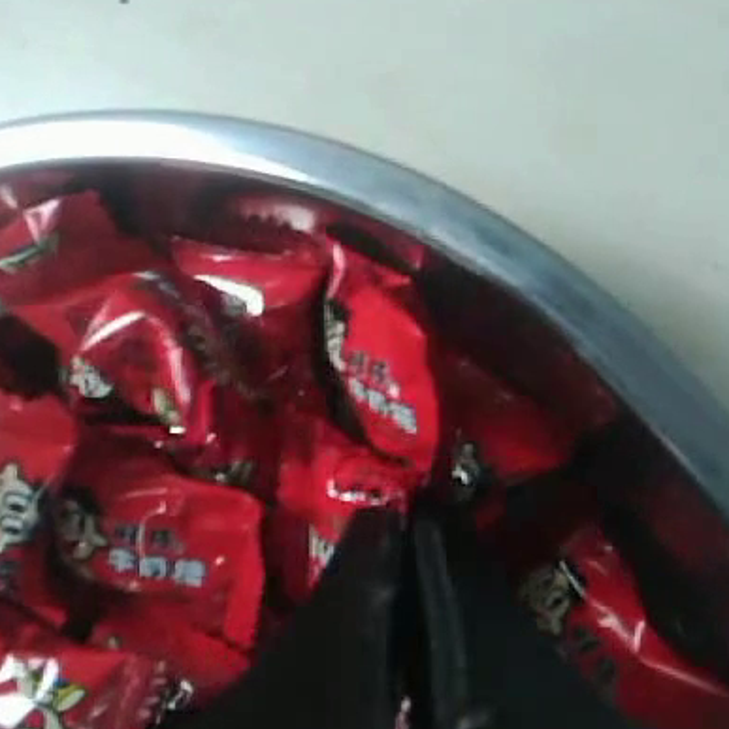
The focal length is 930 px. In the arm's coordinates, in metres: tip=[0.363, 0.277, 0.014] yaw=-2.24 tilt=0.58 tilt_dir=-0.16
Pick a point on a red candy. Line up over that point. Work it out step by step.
Red candy: at (581, 596)
Going straight down, the gripper lands at: (467, 550)
Error right in the image ≈ 0.021 m
Error up in the image ≈ -0.002 m
Image right, in the arm's axes = (cos(yaw), sin(yaw)) = (cos(-2.24), sin(-2.24)) = (-0.620, -0.784)
Image up, in the arm's axes = (-sin(yaw), cos(yaw)) = (0.784, -0.620)
Move = error right * image right + error up * image up = 0.021 * (-0.620, -0.784) + (-0.002) * (0.784, -0.620) = (-0.015, -0.015) m
Target = tip + move = (0.363, 0.277) + (-0.015, -0.015) = (0.348, 0.262) m
Distance to move = sqrt((-0.015)^2 + (-0.015)^2) = 0.021 m
Lined up before the move (within 0.02 m)? 0.021 >= 0.02, so no
